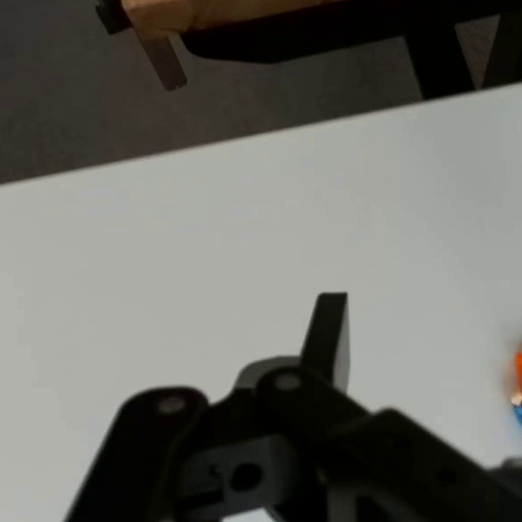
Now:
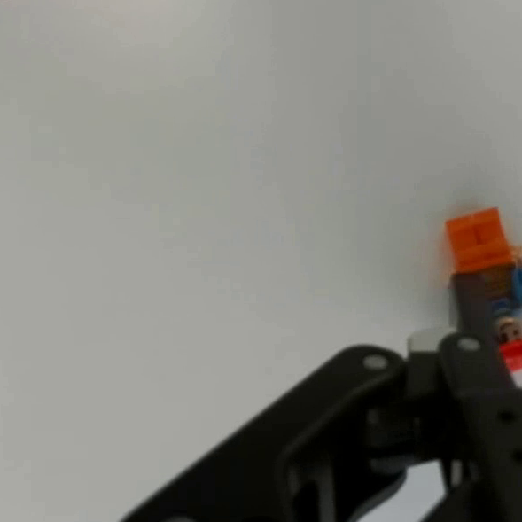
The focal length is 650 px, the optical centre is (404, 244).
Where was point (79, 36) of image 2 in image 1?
[271, 179]
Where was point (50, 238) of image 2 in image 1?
[235, 341]
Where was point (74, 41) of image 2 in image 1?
[267, 182]
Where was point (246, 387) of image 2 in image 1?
hidden
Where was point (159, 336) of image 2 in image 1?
hidden
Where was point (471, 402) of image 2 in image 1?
on the gripper
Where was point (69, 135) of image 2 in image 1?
[257, 258]
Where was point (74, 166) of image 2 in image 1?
[258, 284]
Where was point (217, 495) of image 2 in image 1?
on the gripper
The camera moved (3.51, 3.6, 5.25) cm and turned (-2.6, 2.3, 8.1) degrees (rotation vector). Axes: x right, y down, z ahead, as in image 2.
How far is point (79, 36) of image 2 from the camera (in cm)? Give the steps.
In image 1: (271, 179)
Lens distortion: small
Corrected for the turn = (271, 179) rotated by (2.6, -2.3, -8.1) degrees = (233, 170)
Disparity in x = 233 - 79 = 154 px
Pixels from centre = 233 - 404 = -171 px
Depth = (focal length * move right - pixels from centre * move ahead) / disparity = (650 * 3.51 - (-171) * 5.25) / 154 = (2281.5 - (-897.75)) / 154 = 3179.25 / 154 = 20.6 cm
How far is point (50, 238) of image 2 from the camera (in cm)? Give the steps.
In image 1: (235, 341)
Lens distortion: small
Corrected for the turn = (235, 341) rotated by (2.6, -2.3, -8.1) degrees = (222, 337)
Disparity in x = 222 - 50 = 172 px
Pixels from centre = 222 - 404 = -182 px
Depth = (focal length * move right - pixels from centre * move ahead) / disparity = (650 * 3.51 - (-182) * 5.25) / 172 = (2281.5 - (-955.5)) / 172 = 3237 / 172 = 18.8 cm
